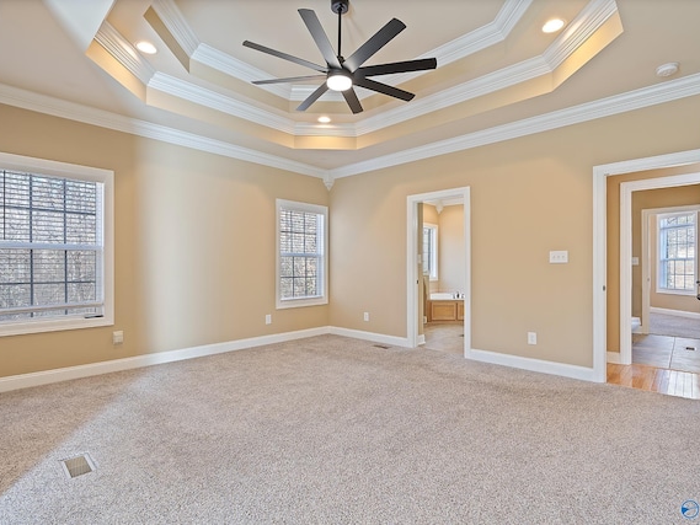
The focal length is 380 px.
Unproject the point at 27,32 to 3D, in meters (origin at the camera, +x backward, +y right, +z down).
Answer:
(-2.68, -2.21, -1.58)

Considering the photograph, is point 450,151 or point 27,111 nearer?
point 27,111

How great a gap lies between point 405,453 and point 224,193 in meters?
3.94

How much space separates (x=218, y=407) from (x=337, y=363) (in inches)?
64.6

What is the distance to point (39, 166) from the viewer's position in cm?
366

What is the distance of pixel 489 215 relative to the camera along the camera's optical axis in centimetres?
455

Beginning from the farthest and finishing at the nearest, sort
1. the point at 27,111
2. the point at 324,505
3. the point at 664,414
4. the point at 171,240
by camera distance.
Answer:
the point at 171,240, the point at 27,111, the point at 664,414, the point at 324,505

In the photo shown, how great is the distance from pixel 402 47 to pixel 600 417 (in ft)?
11.7

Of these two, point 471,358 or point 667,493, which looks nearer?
point 667,493

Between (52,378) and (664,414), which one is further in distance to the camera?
(52,378)

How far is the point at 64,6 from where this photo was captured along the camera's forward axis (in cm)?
247

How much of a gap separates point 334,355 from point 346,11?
143 inches

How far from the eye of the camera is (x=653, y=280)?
873cm

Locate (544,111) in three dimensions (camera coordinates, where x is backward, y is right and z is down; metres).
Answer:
(-3.92, 2.00, -1.56)

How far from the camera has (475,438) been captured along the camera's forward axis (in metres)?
2.56

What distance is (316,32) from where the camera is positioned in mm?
2547

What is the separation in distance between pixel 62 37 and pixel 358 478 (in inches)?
138

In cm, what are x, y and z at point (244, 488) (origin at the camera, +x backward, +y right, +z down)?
(-202, -55, 118)

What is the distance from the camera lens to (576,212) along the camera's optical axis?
388 centimetres

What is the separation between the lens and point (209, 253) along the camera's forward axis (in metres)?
4.92

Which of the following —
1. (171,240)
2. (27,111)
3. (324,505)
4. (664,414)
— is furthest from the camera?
(171,240)

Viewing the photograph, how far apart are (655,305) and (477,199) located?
6946 mm

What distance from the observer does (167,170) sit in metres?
4.55
